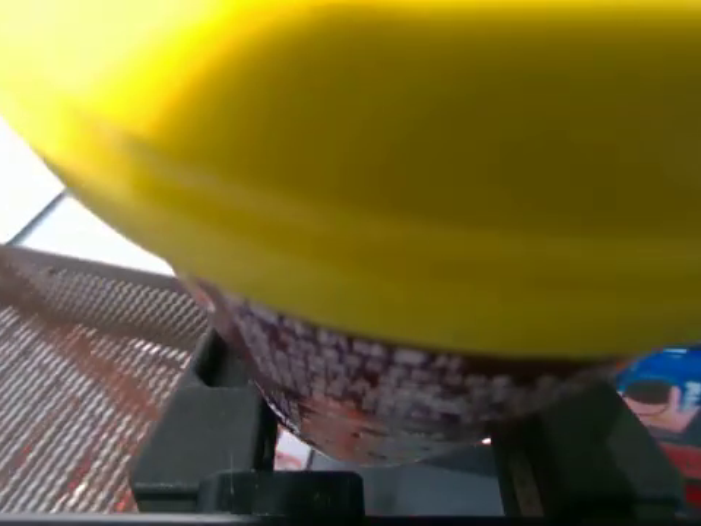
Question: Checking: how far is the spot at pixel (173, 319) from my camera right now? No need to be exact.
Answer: 44 centimetres

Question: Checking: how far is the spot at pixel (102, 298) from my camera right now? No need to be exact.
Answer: 46 centimetres

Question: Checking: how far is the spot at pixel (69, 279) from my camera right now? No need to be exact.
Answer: 47 centimetres

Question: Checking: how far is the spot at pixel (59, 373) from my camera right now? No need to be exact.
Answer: 44 centimetres

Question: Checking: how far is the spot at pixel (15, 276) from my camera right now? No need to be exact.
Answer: 49 centimetres

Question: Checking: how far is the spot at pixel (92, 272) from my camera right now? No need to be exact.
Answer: 45 centimetres

